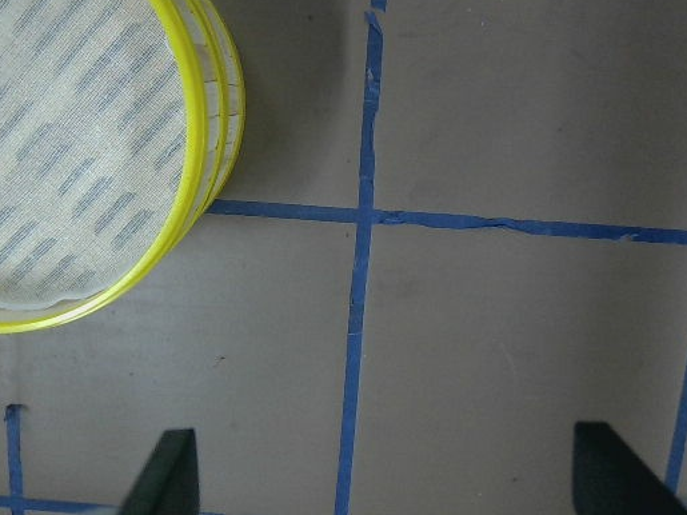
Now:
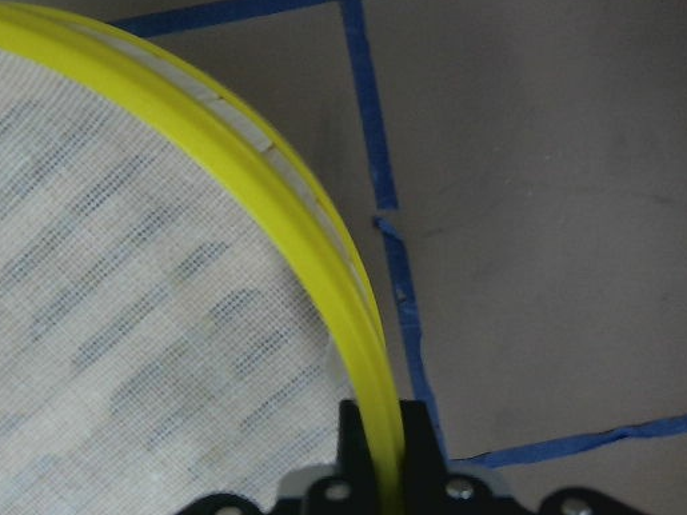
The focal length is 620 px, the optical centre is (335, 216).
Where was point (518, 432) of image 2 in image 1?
[428, 202]
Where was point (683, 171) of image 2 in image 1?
[598, 37]
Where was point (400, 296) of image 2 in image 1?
[370, 77]
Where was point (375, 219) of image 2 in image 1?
[367, 13]
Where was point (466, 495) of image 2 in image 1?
on the gripper
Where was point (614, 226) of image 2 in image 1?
[537, 65]
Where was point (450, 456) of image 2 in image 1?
[375, 206]
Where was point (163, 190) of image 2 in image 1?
out of view
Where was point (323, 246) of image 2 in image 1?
moved
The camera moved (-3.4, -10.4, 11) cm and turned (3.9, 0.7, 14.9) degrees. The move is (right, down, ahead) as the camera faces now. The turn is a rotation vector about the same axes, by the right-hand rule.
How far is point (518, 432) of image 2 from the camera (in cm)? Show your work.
In image 1: (428, 202)
Lens distortion: small
With the camera's turn undone = (428, 202) rotated by (-3.9, -0.7, -14.9) degrees = (419, 221)
Parallax in y = 221 - 432 = -211 px
Pixels from centre = 221 - 216 = 5 px
Depth = (focal length · move down - pixels from centre · move ahead) / parallax = (620 · (-10.4) - 5 · 11) / (-211) = (-6448 - 55) / (-211) = -6503 / (-211) = 30.8 cm
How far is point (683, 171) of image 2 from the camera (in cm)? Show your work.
In image 1: (598, 37)
Lens distortion: small
With the camera's turn undone = (598, 37) rotated by (-3.9, -0.7, -14.9) degrees = (536, 24)
Parallax in x = 536 - 683 = -147 px
Pixels from centre = 536 - 335 = 201 px
Depth = (focal length · move right - pixels from centre · move ahead) / parallax = (620 · (-3.4) - 201 · 11) / (-147) = (-2108 - 2211) / (-147) = -4319 / (-147) = 29.4 cm
